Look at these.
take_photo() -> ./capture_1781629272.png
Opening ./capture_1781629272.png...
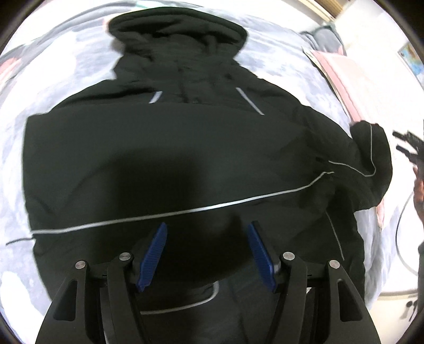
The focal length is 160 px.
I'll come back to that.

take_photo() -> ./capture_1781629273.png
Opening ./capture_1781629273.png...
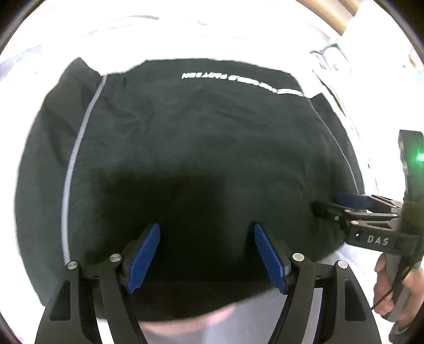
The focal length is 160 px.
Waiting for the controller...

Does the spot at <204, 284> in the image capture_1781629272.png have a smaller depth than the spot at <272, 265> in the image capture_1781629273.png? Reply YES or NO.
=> NO
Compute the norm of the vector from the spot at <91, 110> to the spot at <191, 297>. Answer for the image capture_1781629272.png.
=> 23.8 cm
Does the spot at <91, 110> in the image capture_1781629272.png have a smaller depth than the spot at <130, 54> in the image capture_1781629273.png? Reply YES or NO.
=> YES
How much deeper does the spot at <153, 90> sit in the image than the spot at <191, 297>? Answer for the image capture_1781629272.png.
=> 5.2 cm
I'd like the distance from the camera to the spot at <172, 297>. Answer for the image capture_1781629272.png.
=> 12.4 cm
